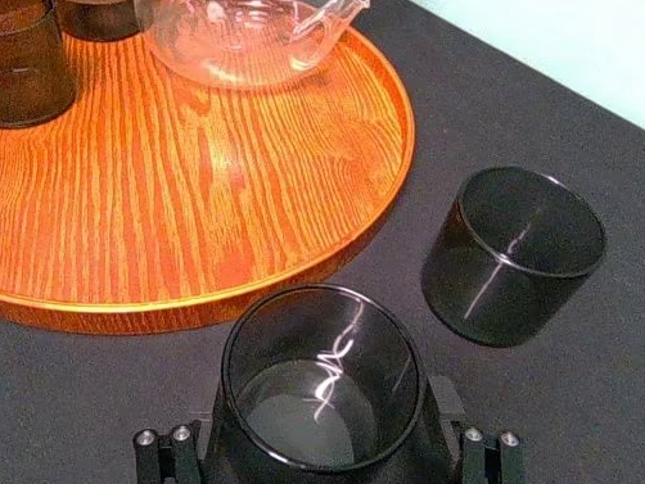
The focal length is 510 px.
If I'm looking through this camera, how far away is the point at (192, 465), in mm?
145 mm
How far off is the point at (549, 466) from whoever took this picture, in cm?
20.8 cm
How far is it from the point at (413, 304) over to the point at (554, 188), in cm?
8.6 cm
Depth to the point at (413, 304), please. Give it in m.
0.252 m
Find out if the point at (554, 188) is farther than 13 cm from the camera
Yes
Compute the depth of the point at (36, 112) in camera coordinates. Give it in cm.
29.1 cm
